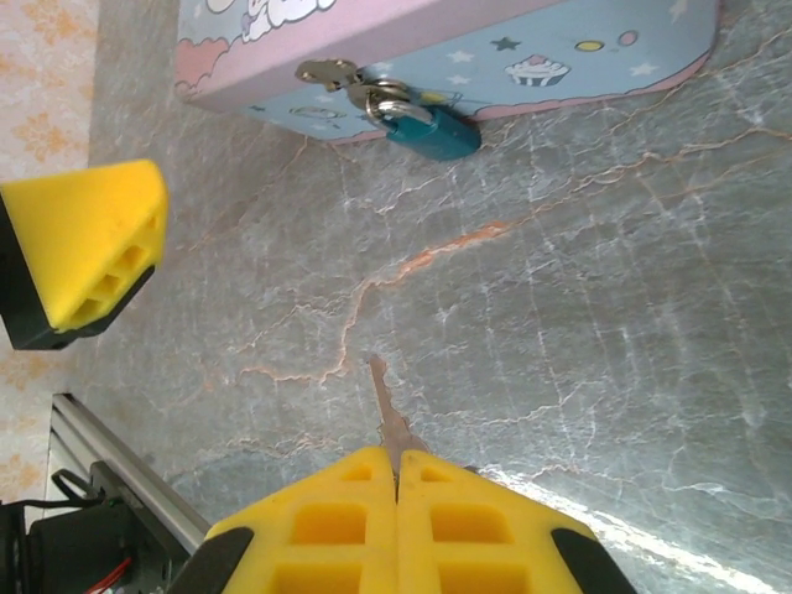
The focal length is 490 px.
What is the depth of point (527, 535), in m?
0.062
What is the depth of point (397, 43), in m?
0.119
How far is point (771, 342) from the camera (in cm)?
11.7
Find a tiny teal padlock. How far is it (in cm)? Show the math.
Pixel: (427, 130)
Endpoints: (412, 149), (432, 106)
Apparent size = √((432 − 412)² + (149 − 106)²) = 47 px
Real size ≈ 1.7 cm
Distance from the camera = focal length × real size / apparent size = 490 × 1.7 / 47 = 17.7 cm
